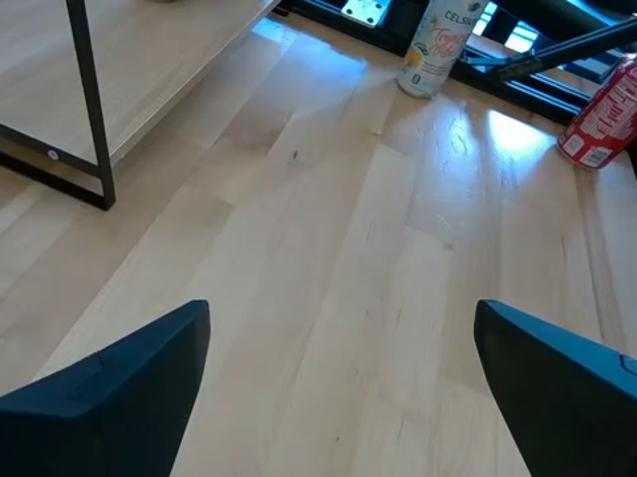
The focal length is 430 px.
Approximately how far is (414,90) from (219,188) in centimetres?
29.2

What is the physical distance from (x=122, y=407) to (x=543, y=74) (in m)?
0.752

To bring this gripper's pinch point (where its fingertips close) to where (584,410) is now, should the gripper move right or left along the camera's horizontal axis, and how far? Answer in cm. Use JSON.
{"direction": "right", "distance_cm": 3.8}

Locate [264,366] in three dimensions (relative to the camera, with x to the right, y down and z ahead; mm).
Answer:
(-35, 83, 274)

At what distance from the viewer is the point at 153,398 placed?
0.074 m

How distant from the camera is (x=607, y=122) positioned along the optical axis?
48.6 centimetres

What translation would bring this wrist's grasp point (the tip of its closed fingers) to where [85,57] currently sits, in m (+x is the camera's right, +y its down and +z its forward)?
(-0.127, -0.115, 0.109)

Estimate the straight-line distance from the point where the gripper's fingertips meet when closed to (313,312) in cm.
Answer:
20.2

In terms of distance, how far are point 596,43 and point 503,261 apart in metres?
0.319

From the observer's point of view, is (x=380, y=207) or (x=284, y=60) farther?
(x=284, y=60)

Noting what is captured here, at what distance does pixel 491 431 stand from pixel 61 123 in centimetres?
36.3

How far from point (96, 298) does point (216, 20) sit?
1.018 ft

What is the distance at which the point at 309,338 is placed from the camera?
11.62 inches

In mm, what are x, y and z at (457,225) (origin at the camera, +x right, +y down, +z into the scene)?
(129, -12, 408)

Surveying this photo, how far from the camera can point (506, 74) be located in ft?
1.872

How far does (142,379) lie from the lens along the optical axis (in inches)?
2.76

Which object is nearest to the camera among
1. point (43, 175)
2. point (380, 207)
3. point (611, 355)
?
point (611, 355)

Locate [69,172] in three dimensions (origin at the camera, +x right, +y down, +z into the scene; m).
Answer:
(-0.191, -0.050, 0.320)

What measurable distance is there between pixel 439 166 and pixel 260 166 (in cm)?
19.4

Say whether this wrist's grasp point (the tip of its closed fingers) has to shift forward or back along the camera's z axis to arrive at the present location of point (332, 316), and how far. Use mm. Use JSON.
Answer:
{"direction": "forward", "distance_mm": 201}

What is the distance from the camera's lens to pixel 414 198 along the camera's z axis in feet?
1.363

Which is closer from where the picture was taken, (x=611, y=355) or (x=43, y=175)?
(x=611, y=355)

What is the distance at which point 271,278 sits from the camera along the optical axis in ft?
1.034

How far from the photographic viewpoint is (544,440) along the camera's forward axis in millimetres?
81

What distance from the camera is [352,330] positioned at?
308 millimetres

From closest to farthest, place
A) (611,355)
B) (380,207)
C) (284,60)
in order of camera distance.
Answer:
(611,355), (380,207), (284,60)

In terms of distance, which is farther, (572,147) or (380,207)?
(572,147)
